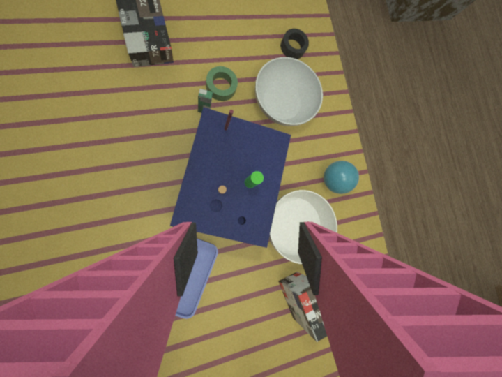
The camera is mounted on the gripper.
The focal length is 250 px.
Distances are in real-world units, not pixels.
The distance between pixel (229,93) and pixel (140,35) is 15.3 centimetres.
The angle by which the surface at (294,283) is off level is 90°.
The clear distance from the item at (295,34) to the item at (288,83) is 3.2 centimetres.
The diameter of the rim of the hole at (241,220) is 1.1 centimetres.
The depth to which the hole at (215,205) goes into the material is 0.6 centimetres.
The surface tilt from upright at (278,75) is 44°.
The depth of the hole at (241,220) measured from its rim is 1.4 centimetres.
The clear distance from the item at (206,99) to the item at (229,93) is 1.9 centimetres.
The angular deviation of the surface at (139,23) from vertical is 90°.
